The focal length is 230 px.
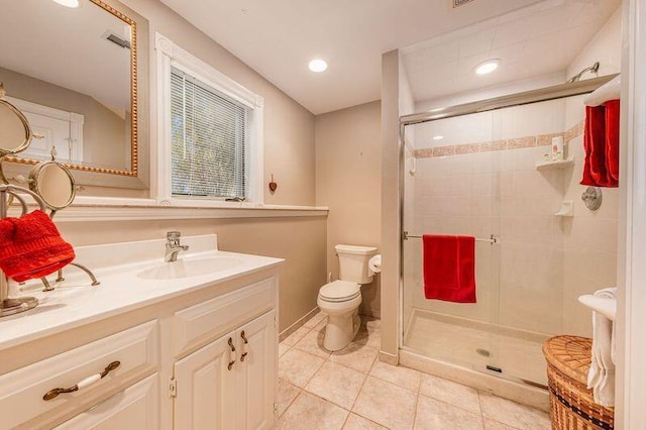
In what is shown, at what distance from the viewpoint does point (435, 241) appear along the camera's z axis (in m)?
1.70

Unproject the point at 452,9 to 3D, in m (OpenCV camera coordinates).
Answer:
(0.76, -1.21, 1.34)

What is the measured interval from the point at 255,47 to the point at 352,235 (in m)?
1.87

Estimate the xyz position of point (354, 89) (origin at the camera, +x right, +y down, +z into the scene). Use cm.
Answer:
(30, -120, 219)

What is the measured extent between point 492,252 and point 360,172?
1.41 m

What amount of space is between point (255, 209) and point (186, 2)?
1.27 metres

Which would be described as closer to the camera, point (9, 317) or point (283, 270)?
point (9, 317)

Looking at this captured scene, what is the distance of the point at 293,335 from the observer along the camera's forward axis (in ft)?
6.93

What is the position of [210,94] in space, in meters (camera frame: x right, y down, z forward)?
(-0.79, -0.85, 1.60)

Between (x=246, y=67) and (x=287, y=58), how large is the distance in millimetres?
340

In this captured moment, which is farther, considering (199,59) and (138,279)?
(199,59)

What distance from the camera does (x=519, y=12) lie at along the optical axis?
1.36m

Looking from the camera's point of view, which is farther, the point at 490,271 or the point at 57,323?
the point at 490,271

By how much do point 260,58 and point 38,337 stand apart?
6.30ft

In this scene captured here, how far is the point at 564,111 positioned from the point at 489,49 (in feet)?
2.60

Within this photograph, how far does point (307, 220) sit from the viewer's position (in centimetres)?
238

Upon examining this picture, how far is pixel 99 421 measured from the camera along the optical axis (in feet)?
1.91

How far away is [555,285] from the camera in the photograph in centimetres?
186

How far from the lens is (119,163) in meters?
1.11

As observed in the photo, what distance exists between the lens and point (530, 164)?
6.30ft

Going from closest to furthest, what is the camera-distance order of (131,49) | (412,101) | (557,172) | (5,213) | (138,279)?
(5,213), (138,279), (131,49), (557,172), (412,101)

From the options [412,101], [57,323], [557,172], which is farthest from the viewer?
[412,101]

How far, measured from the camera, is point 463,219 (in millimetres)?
2092
